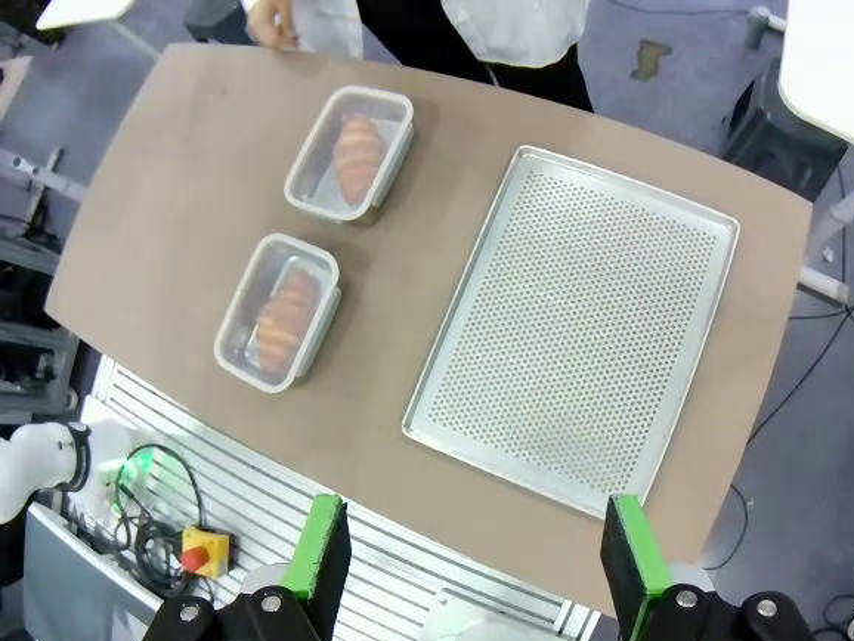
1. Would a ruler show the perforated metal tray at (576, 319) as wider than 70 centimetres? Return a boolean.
False
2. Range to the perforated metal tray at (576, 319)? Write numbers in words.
Sixty-four centimetres
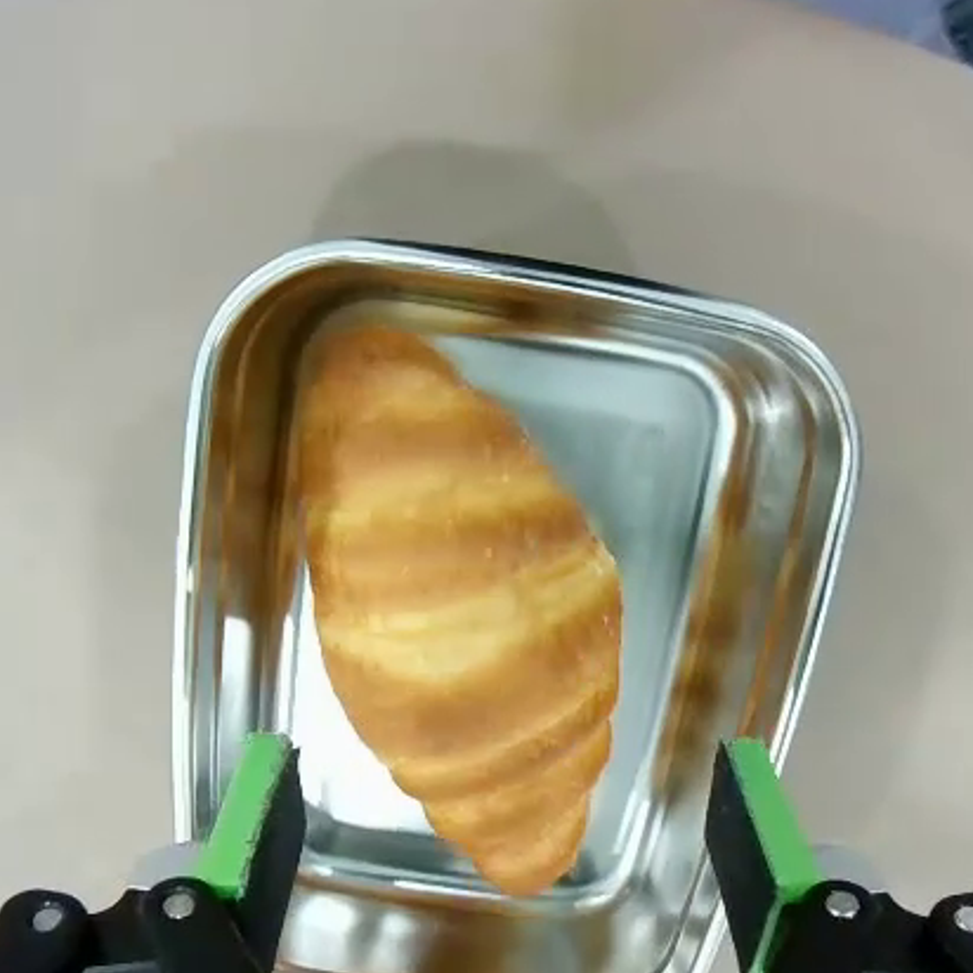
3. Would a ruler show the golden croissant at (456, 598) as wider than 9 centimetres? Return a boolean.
False
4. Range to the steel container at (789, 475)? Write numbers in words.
Eighteen centimetres
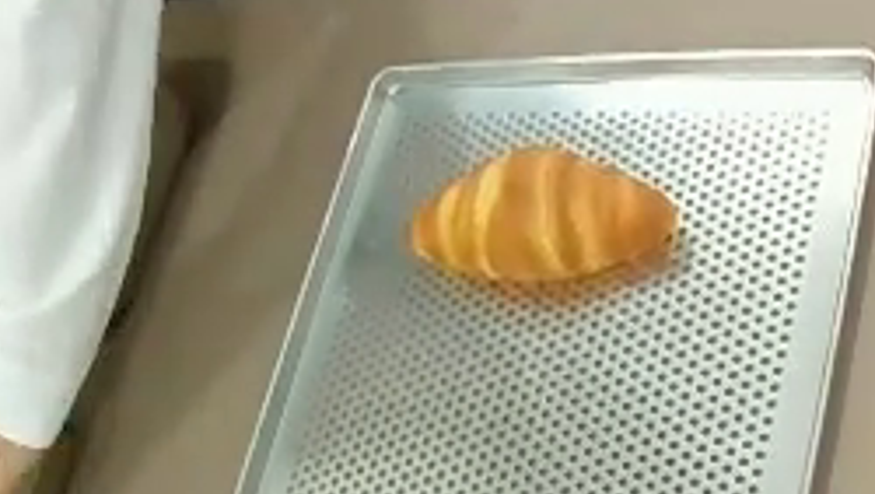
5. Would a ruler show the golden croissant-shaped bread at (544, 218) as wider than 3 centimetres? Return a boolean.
True
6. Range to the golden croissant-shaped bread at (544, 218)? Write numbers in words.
Sixty-one centimetres
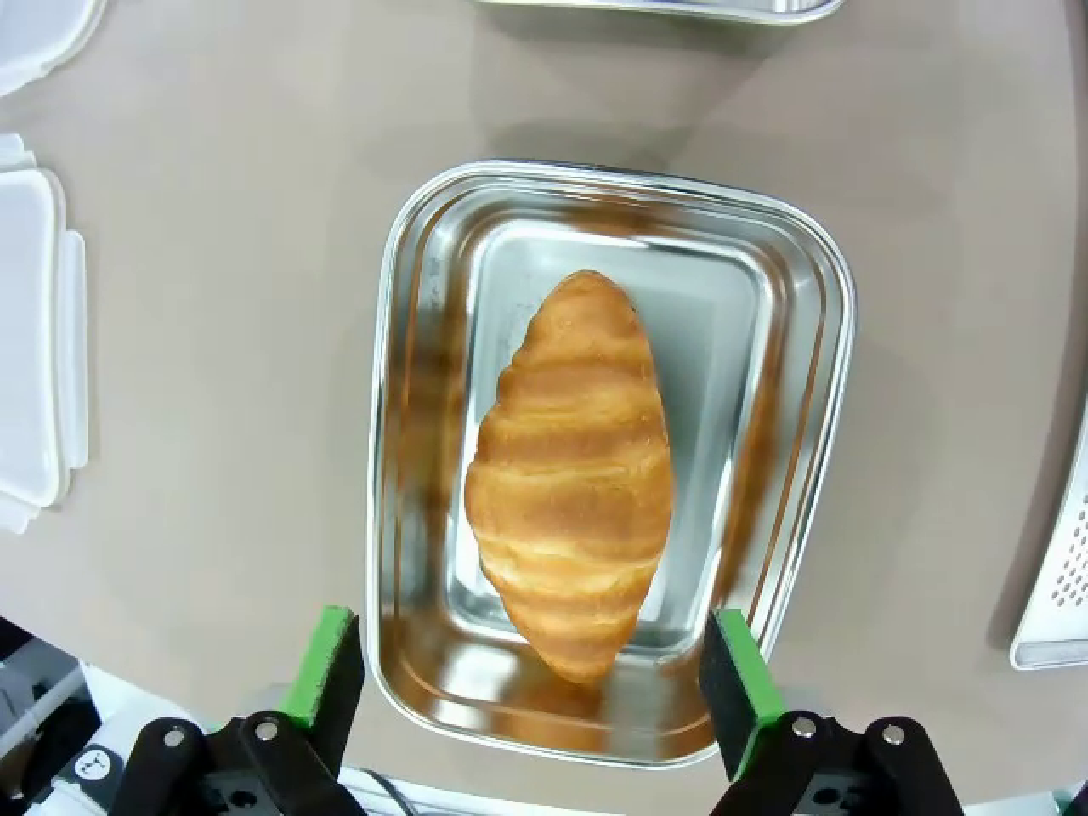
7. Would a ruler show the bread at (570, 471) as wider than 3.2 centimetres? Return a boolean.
True
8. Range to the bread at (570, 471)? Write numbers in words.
Eighteen centimetres
